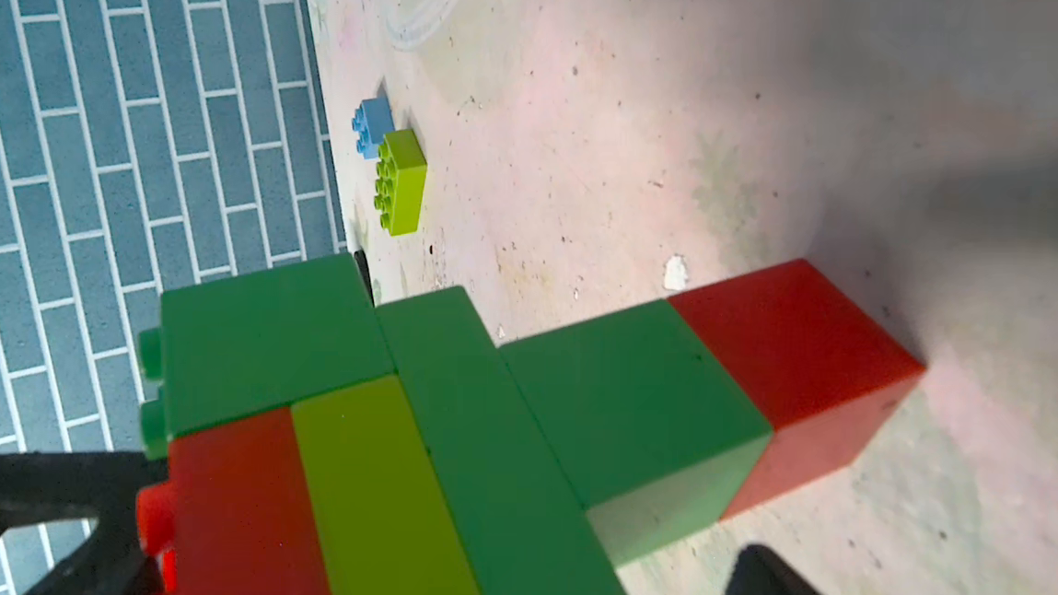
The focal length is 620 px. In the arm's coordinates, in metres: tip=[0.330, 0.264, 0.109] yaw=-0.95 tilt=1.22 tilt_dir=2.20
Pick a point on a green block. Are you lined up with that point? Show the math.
Green block: pixel (658, 437)
Where the gripper would land if lowered vertically: (675, 491)
Gap right in the picture ≈ -0.002 m
Gap up in the picture ≈ 0.011 m
Picture right, in the arm's axes = (cos(yaw), sin(yaw)) = (cos(-0.95), sin(-0.95)) = (0.582, -0.813)
Picture up, in the arm's axes = (-sin(yaw), cos(yaw)) = (0.813, 0.582)
Move = gap right · picture right + gap up · picture up = -0.002 · (0.582, -0.813) + 0.011 · (0.813, 0.582) = (0.008, 0.008) m
Goal = tip + move = (0.330, 0.264) + (0.008, 0.008) = (0.338, 0.272) m
Length of the move = √(0.008² + 0.008²) = 0.011 m
Lined up (within 0.02 m)? 0.011 < 0.02, so yes
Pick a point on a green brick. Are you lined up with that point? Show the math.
Green brick: pixel (272, 336)
Where the gripper would land if lowered vertically: (675, 491)
Gap right in the picture ≈ -0.035 m
Gap up in the picture ≈ 0.022 m
Picture right, in the arm's axes = (cos(yaw), sin(yaw)) = (cos(-0.95), sin(-0.95)) = (0.582, -0.813)
Picture up, in the arm's axes = (-sin(yaw), cos(yaw)) = (0.813, 0.582)
Move = gap right · picture right + gap up · picture up = -0.035 · (0.582, -0.813) + 0.022 · (0.813, 0.582) = (-0.002, 0.041) m
Goal = tip + move = (0.330, 0.264) + (-0.002, 0.041) = (0.328, 0.305) m
Length of the move = √((-0.002)² + 0.041²) = 0.041 m
Lined up (within 0.02 m)? 0.041 ≥ 0.02, so no
